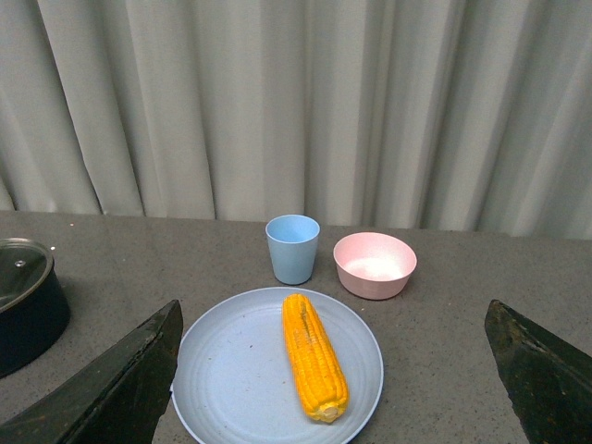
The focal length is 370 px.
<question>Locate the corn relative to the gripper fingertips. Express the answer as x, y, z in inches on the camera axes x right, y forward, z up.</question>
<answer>(0.4, 10.7, -4.3)</answer>
